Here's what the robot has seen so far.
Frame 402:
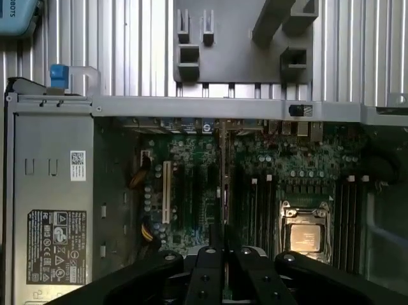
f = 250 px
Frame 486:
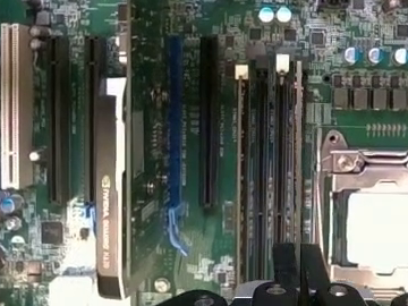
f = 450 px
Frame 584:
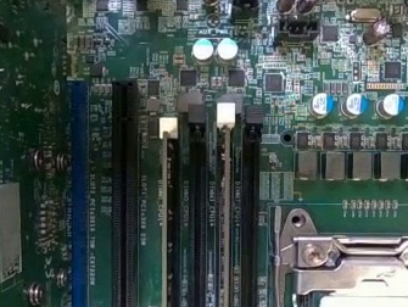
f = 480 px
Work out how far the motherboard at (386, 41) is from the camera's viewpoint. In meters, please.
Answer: 0.192 metres from the camera.
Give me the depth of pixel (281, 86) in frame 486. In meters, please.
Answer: That's 0.230 metres.
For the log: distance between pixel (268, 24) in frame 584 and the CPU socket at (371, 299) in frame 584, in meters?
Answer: It comes to 0.113 metres.
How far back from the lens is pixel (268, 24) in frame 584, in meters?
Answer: Pixel (268, 24) in frame 584 sits about 0.192 metres away.
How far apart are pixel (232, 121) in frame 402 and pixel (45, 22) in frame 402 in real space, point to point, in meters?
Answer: About 0.335 metres apart.
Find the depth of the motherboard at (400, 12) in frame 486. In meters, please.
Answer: Estimated at 0.223 metres.
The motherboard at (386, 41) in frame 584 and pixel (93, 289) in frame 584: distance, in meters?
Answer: Just about 0.151 metres.
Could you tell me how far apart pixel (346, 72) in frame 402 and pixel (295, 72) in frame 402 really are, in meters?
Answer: About 0.094 metres.
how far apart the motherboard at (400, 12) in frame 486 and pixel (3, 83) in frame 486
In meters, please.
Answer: It's about 0.211 metres.
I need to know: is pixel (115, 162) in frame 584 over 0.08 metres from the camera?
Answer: yes
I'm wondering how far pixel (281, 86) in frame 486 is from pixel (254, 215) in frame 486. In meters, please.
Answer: That's roughly 0.070 metres.
